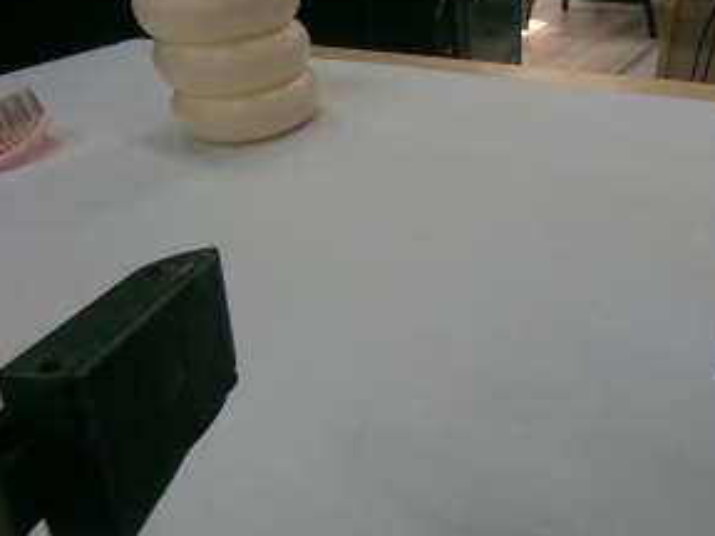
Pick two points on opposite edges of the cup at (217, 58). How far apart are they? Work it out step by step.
Physical size ≈ 9.8 cm
Opposite edges: (157, 70), (308, 41)
Apparent size = √((308 − 157)² + (70 − 41)²) = 154 px
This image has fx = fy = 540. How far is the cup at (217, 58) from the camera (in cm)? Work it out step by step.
Distance from the camera = focal length × physical size ÷ apparent size = 540 × 9.8 ÷ 154 = 34.4 cm
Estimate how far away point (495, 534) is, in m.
0.14
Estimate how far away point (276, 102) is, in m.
0.36
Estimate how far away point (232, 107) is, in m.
0.35
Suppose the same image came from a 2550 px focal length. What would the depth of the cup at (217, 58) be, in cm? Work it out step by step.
Distance from the camera = focal length × physical size ÷ apparent size = 2550 × 9.8 ÷ 154 = 162.3 cm
